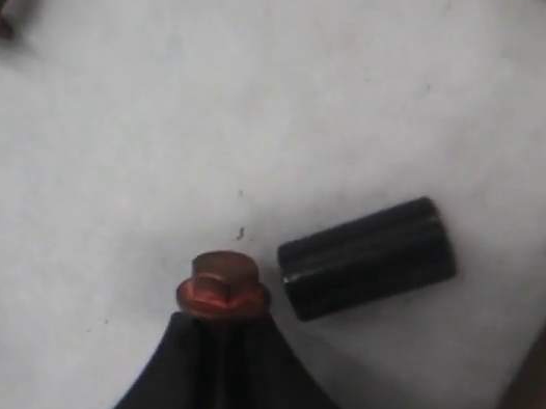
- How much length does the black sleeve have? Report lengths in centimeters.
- Around 3.4 centimeters
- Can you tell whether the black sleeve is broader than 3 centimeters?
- Nope
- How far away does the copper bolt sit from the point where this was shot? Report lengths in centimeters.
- Around 9.9 centimeters
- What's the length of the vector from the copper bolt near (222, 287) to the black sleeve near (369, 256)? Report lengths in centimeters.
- Around 3.1 centimeters
